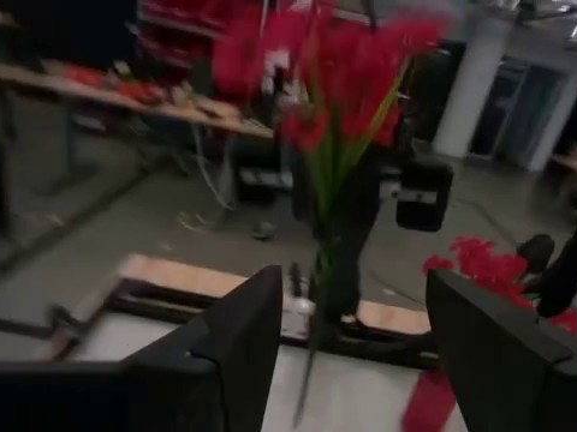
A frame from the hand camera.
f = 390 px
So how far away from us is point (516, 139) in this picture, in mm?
~5630 mm
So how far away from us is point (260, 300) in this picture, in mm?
~82 mm
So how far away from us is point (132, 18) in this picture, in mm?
~3781 mm
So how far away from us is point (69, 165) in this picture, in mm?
~3265 mm
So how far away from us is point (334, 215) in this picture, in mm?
~289 mm
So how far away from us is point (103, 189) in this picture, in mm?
~3199 mm
